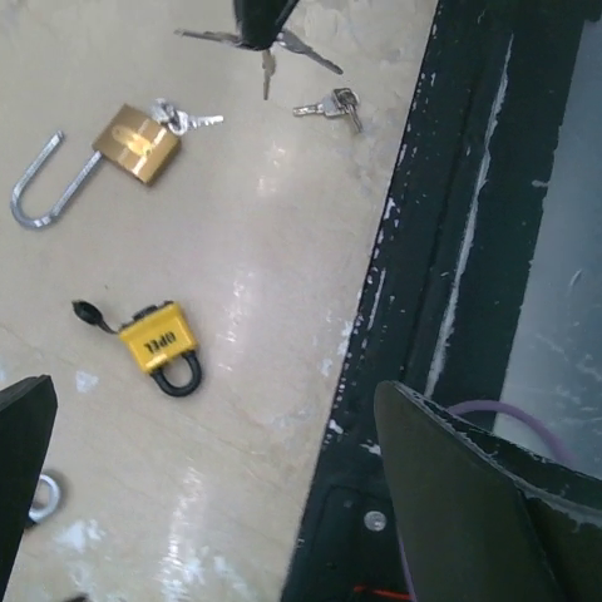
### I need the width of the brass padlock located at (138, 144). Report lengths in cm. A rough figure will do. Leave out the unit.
6

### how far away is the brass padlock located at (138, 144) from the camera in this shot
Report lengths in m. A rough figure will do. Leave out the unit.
0.42

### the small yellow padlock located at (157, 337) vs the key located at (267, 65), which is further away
key

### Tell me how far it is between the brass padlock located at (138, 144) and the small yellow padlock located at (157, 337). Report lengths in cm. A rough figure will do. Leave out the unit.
15

